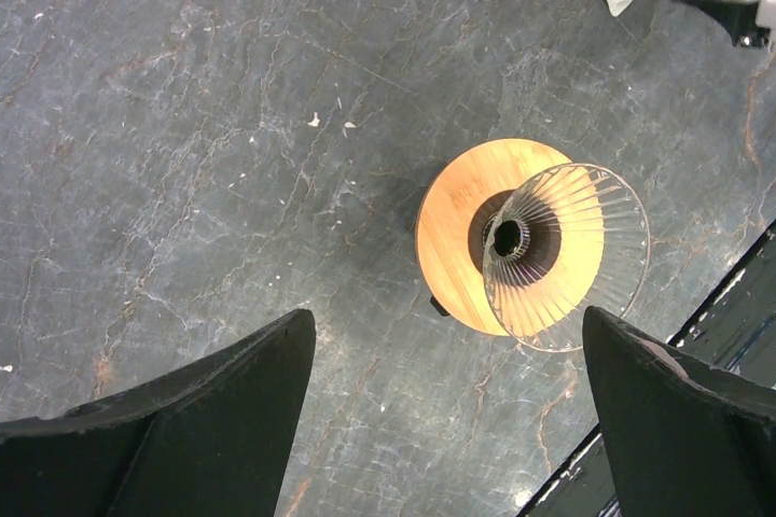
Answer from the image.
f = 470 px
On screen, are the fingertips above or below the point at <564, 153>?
below

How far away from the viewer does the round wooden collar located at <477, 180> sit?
27 centimeters

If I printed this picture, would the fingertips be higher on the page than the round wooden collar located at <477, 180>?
no

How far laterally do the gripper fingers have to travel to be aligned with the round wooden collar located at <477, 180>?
2 centimeters to the right

